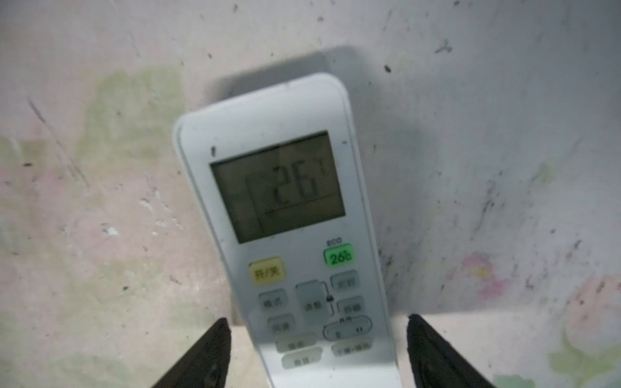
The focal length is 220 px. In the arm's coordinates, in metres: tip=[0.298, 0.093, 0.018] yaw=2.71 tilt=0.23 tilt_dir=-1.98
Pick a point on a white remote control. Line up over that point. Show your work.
White remote control: at (268, 147)
Going straight down, the gripper lands at: (313, 328)
Offset right in the image ≈ -0.013 m
Offset up in the image ≈ 0.071 m
Image right, in the arm's axes = (cos(yaw), sin(yaw)) = (cos(2.71), sin(2.71)) = (-0.908, 0.418)
Image up, in the arm's axes = (-sin(yaw), cos(yaw)) = (-0.418, -0.908)
Move = offset right * image right + offset up * image up = -0.013 * (-0.908, 0.418) + 0.071 * (-0.418, -0.908) = (-0.018, -0.070) m
Target = tip + move = (0.298, 0.093) + (-0.018, -0.070) = (0.280, 0.023) m
Length of the move = sqrt((-0.018)^2 + (-0.070)^2) = 0.072 m
Lined up already (within 0.02 m)? 0.072 >= 0.02, so no
